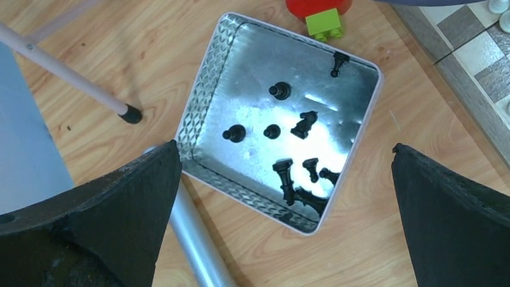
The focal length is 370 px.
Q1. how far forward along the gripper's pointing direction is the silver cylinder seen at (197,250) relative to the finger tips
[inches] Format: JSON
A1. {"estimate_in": 2}

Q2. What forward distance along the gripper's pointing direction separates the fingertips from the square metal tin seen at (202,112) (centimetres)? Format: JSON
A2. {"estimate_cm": 18}

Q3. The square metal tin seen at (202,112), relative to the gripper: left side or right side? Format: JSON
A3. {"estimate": "left"}

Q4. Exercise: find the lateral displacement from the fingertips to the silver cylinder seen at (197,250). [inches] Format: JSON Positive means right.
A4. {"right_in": -4}

